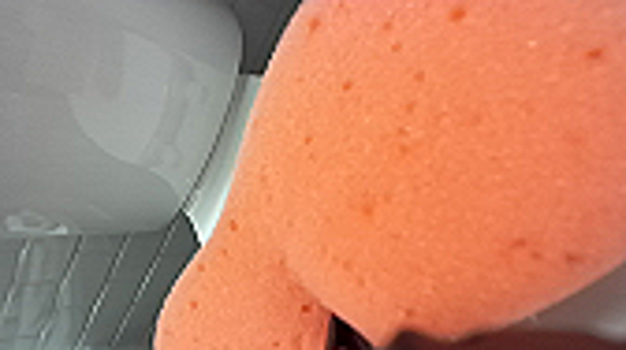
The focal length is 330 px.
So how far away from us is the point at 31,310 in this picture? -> 648 millimetres
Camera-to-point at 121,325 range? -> 809 millimetres
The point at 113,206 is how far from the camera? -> 406 millimetres
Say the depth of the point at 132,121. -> 352 millimetres
